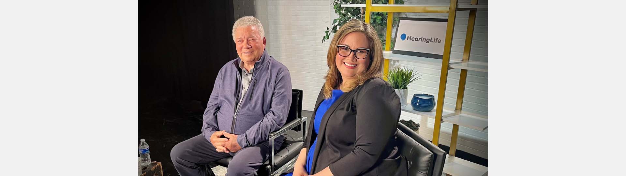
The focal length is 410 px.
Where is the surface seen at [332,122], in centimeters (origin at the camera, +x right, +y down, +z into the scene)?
(8, 14, 171)

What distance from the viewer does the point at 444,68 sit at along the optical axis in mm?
1703

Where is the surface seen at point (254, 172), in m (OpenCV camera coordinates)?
(-0.29, 0.42, 2.03)

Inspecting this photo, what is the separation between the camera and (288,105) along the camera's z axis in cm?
199

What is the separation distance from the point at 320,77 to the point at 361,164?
17.2 inches

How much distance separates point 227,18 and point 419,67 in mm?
968

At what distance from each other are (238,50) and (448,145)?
1.07 m

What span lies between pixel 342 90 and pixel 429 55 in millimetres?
398

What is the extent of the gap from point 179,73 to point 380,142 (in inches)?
46.8

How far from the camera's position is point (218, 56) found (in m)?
2.08

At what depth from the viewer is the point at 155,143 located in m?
2.27

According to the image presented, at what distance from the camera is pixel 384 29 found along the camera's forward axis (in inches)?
68.3

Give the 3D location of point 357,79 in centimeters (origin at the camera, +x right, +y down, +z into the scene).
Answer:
(18, -3, 166)

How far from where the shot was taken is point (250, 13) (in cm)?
198

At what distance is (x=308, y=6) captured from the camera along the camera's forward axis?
1888mm

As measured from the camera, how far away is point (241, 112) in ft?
6.59

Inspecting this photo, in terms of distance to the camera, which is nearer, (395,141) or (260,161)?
(395,141)

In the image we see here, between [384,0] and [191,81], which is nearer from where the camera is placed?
[384,0]

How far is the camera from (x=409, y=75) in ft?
5.72

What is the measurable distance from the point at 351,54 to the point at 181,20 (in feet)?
3.33

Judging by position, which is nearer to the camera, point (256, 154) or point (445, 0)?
point (445, 0)
